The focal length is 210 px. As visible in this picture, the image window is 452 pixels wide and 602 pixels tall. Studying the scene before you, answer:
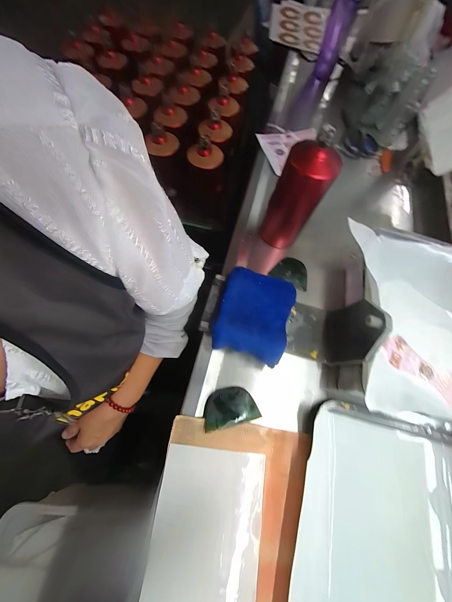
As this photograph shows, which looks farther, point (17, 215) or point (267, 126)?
point (267, 126)

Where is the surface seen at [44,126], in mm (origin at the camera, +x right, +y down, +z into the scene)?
(-81, -77, 94)

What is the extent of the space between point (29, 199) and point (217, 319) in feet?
0.915

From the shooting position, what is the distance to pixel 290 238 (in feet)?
1.461

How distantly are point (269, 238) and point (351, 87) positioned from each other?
706 millimetres

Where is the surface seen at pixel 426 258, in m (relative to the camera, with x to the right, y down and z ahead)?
(0.382, -0.081, 0.406)

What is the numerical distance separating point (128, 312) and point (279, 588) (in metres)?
0.408

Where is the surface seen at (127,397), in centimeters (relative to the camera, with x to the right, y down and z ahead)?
(-16.4, 15.9, 35.2)

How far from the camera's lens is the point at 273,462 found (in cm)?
32.7

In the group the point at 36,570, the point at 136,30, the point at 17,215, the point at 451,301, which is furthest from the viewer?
the point at 136,30

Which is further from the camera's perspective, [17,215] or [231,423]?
[231,423]

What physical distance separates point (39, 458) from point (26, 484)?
0.079 meters

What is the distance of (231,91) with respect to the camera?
589 mm

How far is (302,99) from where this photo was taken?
72.8 centimetres

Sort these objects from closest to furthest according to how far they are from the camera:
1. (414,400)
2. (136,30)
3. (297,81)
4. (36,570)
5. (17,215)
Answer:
(17,215) < (414,400) < (36,570) < (136,30) < (297,81)

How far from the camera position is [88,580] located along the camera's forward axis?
57.1 cm

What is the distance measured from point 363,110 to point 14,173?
3.170ft

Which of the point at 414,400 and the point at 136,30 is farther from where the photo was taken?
the point at 136,30

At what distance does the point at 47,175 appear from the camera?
10.0cm

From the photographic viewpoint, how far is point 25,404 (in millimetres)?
198

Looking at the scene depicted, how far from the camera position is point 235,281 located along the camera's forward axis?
1.248ft

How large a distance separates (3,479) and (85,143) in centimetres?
119.1

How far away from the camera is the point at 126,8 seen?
2.114ft
